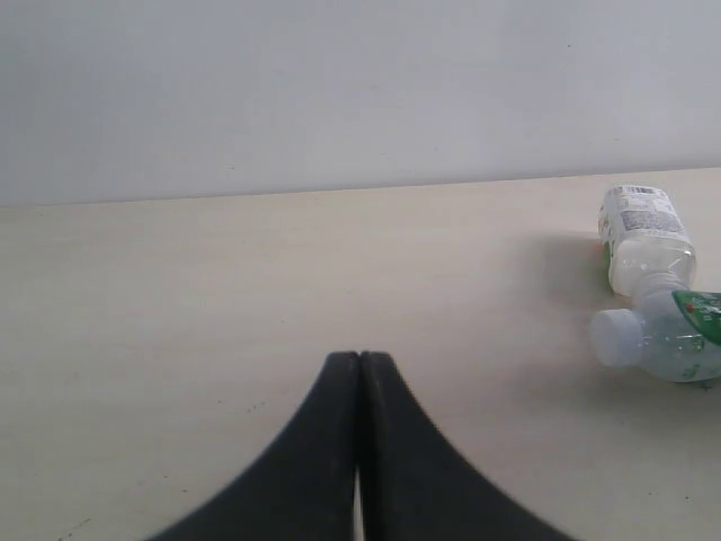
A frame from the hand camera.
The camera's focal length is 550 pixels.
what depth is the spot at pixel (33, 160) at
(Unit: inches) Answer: 25.0 in
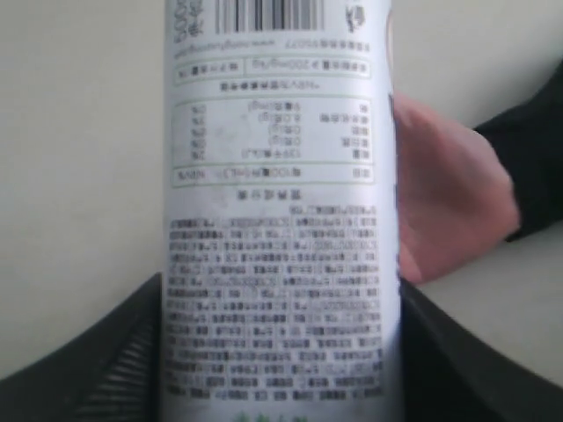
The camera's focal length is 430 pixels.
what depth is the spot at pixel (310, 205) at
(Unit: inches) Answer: 3.3 in
